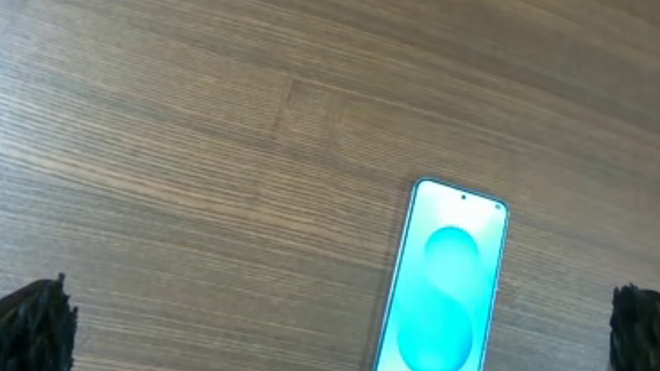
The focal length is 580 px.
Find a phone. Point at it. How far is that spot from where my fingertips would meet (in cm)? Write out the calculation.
Where the fingertips would meet: pixel (348, 316), depth: about 9.5 cm
Phone: pixel (446, 276), depth: about 37.5 cm
Forward = object depth - fingertip depth = 37.5 - 9.5 = 28.0 cm
Right of the fingertips: about 6.1 cm
Down from the fingertips: about 7.4 cm
Straight-line distance = sqrt(forward^2 + right^2 + down^2) = sqrt(28.0^2 + 6.1^2 + 7.4^2) = 29.6 cm
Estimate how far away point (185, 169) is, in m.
0.351
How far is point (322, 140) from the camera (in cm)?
38.0
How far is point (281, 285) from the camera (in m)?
0.352
